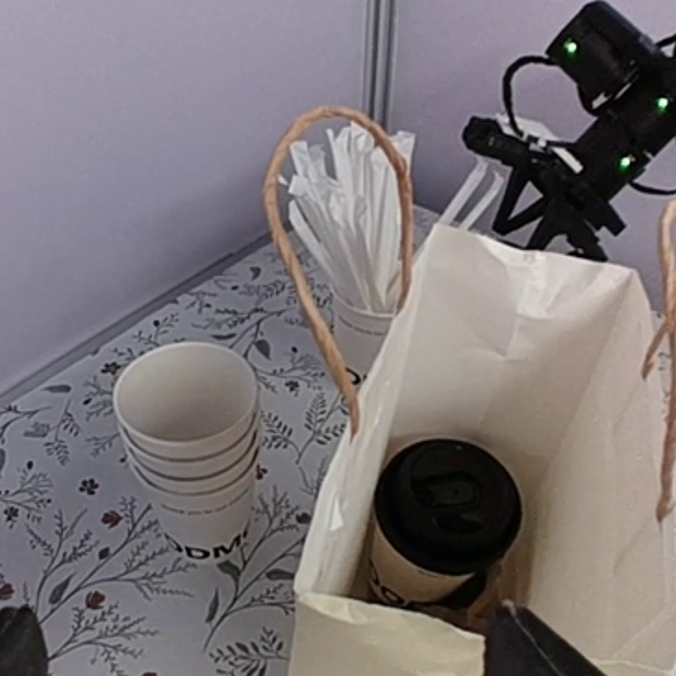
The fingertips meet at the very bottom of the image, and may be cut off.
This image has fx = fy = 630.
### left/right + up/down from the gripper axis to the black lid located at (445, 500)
102 mm to the right and 146 mm down.

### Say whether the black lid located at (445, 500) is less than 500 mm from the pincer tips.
yep

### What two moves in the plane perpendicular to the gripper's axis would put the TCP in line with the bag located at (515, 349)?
137 mm to the right and 63 mm down.

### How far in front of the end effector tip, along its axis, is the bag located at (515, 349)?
225 mm.

